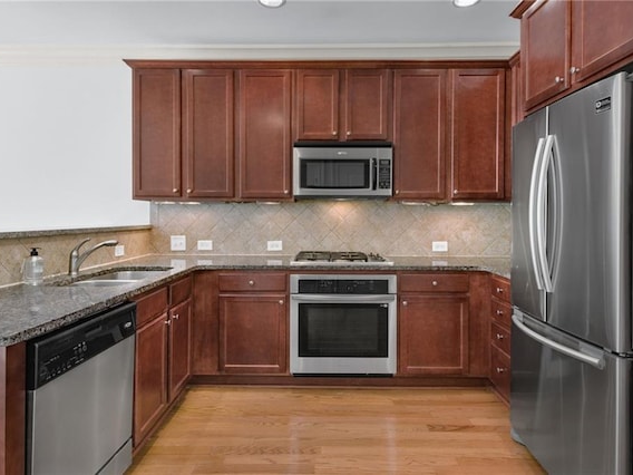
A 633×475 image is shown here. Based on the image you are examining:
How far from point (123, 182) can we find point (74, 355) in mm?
2671

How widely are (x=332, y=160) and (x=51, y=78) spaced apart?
102 inches

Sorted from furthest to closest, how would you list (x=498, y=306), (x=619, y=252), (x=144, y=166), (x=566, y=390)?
(x=144, y=166) > (x=498, y=306) > (x=566, y=390) > (x=619, y=252)

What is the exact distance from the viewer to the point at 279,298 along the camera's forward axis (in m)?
3.32

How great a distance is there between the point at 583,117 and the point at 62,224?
13.1 feet

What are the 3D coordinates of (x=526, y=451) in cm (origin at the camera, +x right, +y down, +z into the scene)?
(113, 115, 245)

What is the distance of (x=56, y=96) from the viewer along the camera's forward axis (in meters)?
4.01

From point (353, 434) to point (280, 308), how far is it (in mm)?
1046

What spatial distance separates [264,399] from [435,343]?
1.27 m

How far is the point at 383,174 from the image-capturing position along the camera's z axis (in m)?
3.49

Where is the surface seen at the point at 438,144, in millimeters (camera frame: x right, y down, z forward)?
(950, -725, 3547)

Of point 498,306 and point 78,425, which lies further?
point 498,306

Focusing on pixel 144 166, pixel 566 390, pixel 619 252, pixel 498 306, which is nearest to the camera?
pixel 619 252

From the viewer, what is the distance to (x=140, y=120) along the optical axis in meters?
3.61

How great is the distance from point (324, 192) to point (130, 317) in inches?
71.4

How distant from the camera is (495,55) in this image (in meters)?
3.75

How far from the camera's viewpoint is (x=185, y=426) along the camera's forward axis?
2.74 m

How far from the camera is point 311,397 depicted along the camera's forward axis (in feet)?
10.4

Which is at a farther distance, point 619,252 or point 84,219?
point 84,219

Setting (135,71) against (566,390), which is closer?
(566,390)

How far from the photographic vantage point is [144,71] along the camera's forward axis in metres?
3.59

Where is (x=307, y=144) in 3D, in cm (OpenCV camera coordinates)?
(-7, -72, 351)

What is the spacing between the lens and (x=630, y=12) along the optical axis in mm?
1600
